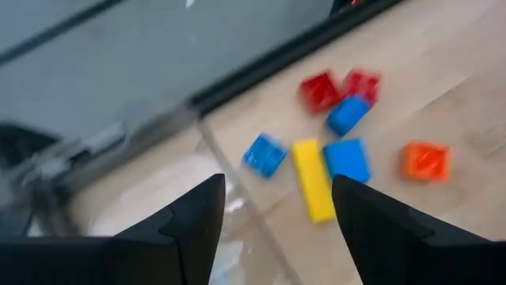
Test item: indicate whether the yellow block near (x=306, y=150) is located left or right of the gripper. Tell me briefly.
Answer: Hmm, right.
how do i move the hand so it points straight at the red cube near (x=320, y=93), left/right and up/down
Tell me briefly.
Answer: About 5.3 cm to the right and 1.7 cm up.
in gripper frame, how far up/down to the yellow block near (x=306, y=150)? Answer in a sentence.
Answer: The gripper's vertical error to the yellow block near (x=306, y=150), expressed in its own frame, is 3.3 cm down.
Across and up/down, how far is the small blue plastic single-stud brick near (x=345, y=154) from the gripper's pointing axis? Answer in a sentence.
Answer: The in-plane displacement from the gripper axis to the small blue plastic single-stud brick near (x=345, y=154) amounts to 6.9 cm to the right and 3.0 cm down.
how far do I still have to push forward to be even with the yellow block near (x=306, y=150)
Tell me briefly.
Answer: About 13.2 cm along the axis.
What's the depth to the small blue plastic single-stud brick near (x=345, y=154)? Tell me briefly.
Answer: Roughly 22.6 cm from the viewpoint.
